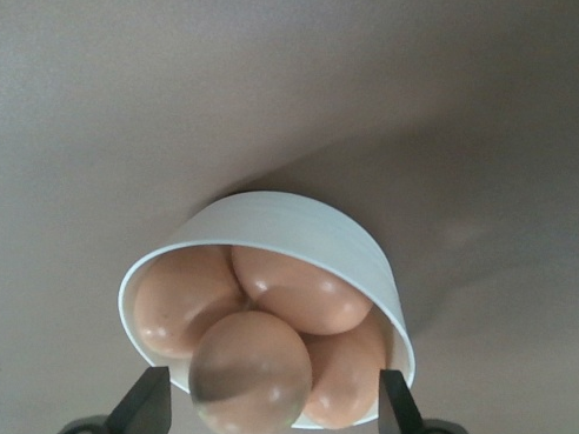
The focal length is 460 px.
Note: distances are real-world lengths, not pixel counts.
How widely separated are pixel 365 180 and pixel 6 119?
0.154 m

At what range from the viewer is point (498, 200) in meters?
0.166

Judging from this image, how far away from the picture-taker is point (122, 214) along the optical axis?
0.715ft

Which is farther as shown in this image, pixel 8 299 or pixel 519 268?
pixel 8 299

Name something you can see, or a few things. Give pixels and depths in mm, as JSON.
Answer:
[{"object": "topmost egg", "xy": [251, 374], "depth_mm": 145}]

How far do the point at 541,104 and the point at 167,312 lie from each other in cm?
14.7

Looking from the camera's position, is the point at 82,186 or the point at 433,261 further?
the point at 82,186

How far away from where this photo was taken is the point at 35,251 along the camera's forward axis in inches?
9.96

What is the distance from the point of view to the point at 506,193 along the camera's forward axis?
0.164 m

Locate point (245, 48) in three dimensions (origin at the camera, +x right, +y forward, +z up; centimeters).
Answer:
(-1.5, 15.3, 5.6)

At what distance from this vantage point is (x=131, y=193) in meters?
0.208

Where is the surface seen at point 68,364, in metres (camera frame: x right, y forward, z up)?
(-0.160, 0.333, -0.107)

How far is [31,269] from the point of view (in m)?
0.266

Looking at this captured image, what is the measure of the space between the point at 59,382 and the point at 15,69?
0.268 m

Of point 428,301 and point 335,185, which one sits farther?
point 428,301

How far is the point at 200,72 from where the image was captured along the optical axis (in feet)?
0.533

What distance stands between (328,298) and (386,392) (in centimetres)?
3.6

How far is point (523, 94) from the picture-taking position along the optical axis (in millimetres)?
141
